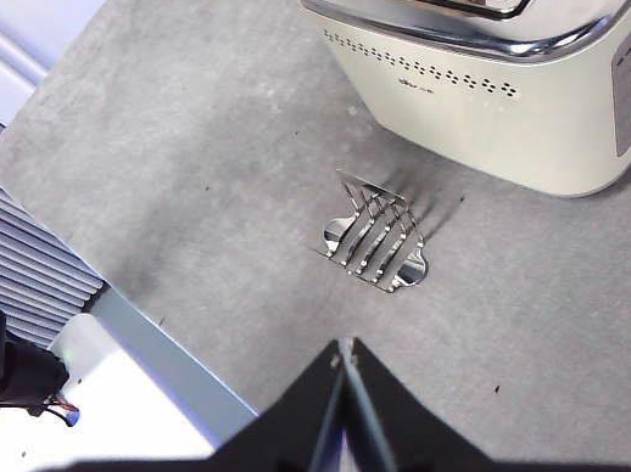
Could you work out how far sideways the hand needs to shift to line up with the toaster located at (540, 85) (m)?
0.109 metres to the right.

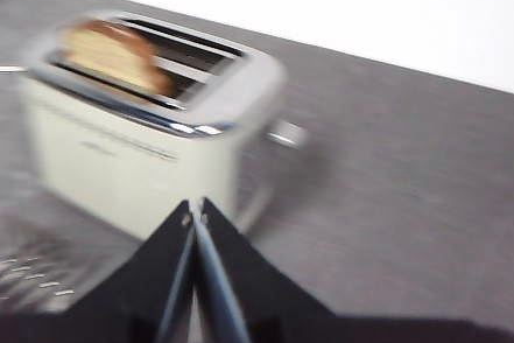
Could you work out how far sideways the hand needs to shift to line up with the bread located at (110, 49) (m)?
0.076 metres to the left.

